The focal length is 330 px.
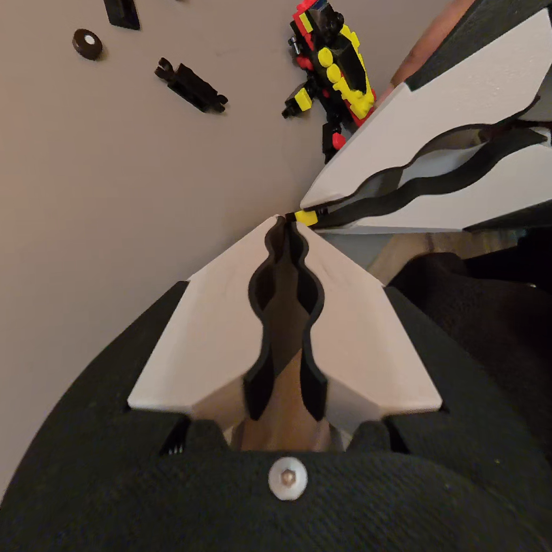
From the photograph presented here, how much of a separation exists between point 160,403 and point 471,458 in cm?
5.8

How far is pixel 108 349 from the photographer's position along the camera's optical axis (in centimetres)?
8.0

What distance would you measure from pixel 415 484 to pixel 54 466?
0.059 metres

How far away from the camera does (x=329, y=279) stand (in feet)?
0.322

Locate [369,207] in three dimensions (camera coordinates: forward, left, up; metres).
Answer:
(0.140, -0.042, 0.031)

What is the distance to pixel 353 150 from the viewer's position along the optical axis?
124mm

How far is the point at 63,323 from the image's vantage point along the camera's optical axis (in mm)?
103

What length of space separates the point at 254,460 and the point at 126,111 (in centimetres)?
11.5

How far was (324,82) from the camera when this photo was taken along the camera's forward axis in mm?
159

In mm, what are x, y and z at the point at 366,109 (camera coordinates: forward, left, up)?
(166, -49, 90)

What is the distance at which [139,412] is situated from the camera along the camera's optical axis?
0.067 metres

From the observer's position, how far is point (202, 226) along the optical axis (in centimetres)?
13.1

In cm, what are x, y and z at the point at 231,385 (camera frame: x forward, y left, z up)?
(7.0, 0.9, -2.2)

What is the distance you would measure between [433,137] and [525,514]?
0.356ft

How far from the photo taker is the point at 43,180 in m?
0.099

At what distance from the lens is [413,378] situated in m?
0.070
